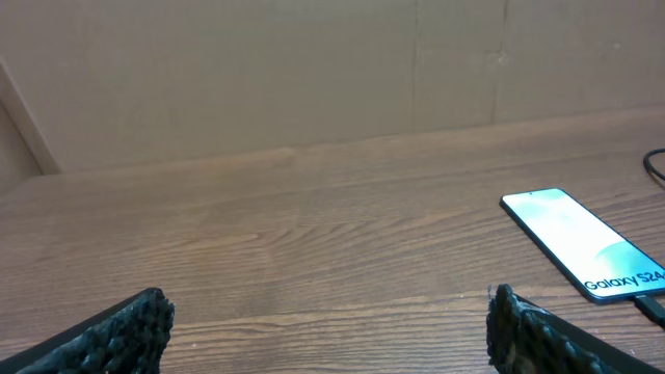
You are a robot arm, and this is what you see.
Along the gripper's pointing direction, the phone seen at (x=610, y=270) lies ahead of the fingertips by 15.9 centimeters.
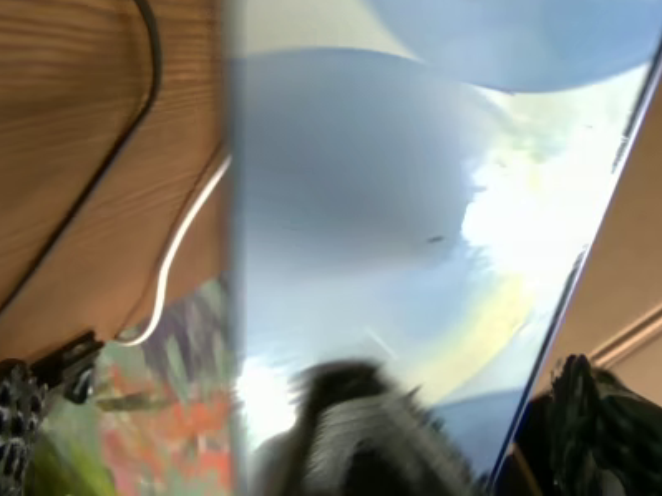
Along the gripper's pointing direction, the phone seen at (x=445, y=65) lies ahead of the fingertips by 1.7 centimeters.
